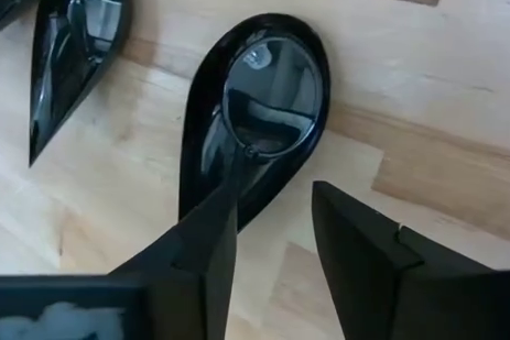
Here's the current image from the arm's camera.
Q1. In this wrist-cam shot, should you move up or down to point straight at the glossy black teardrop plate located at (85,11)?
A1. up

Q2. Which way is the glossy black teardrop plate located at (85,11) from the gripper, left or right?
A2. left

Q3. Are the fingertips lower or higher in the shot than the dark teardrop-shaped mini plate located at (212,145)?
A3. lower

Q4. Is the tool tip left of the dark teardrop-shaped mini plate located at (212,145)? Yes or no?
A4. no

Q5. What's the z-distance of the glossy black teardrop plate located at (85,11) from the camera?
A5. 15.3 cm

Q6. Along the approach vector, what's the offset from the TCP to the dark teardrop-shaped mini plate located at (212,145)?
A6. 2.6 cm

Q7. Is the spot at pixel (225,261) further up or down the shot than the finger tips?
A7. down

